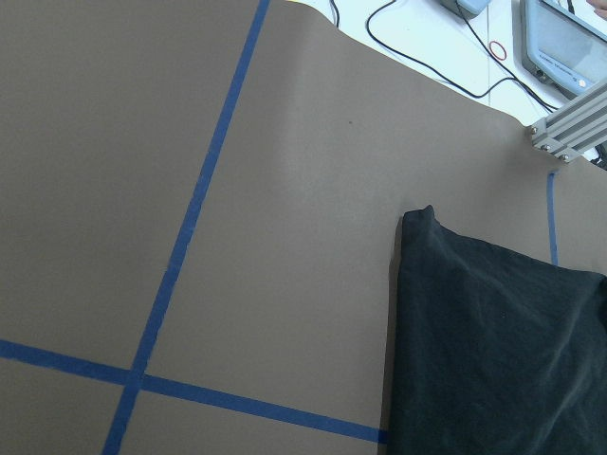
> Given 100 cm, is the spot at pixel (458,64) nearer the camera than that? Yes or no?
Yes.
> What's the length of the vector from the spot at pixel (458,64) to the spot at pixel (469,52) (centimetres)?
4.7 cm.
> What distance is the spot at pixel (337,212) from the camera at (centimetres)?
40.7 cm.
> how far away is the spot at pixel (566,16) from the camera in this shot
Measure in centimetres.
90.8 cm.
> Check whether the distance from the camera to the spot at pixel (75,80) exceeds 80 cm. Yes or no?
No.
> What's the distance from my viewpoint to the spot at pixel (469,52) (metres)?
0.771 m.
